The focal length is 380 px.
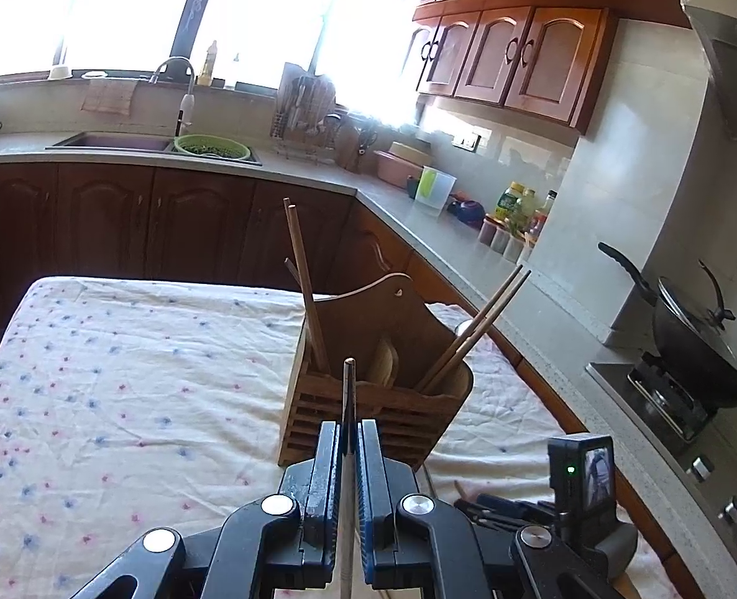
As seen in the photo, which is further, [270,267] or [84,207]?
[270,267]

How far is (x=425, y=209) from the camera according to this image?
1.418 meters

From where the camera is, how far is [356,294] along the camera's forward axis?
32.7cm

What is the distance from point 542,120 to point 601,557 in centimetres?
113.7

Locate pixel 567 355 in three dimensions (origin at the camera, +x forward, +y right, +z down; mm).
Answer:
(653, 379, 97)

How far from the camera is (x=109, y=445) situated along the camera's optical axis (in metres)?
0.268

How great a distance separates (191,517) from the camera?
0.809 feet

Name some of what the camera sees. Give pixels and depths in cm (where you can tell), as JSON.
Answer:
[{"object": "wok", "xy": [698, 349]}, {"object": "stone counter", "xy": [549, 324], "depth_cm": 76.2}, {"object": "wooden utensil holder", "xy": [375, 404], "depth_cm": 30.3}, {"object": "sink", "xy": [113, 140]}, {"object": "thin metal chopstick", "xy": [347, 547]}]

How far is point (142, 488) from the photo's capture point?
0.249m

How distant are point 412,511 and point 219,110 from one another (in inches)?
70.55

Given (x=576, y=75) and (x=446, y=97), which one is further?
(x=446, y=97)

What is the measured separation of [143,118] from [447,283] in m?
1.466

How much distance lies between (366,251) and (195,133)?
96.9 cm

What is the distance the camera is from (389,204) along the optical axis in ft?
4.228

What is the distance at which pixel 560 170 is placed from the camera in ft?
3.909

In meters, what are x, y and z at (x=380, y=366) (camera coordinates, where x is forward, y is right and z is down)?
(0.320, 0.010, 0.056)

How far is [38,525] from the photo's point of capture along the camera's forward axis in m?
0.171
